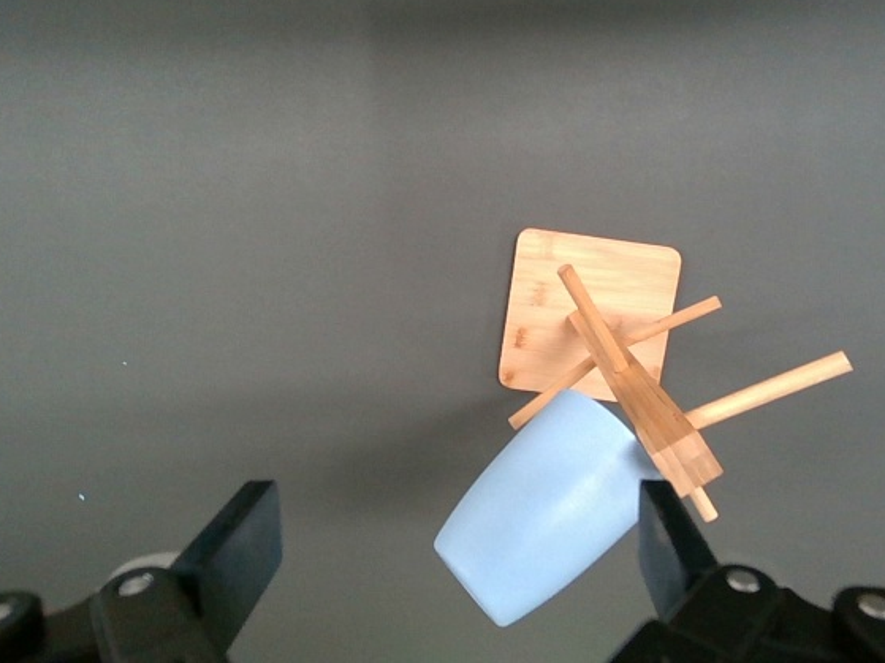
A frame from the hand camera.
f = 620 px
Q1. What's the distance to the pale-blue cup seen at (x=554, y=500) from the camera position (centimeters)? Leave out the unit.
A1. 29.3

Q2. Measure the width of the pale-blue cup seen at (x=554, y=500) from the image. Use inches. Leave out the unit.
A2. 2.7

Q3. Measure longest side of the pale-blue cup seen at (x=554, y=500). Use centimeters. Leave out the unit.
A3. 10.9

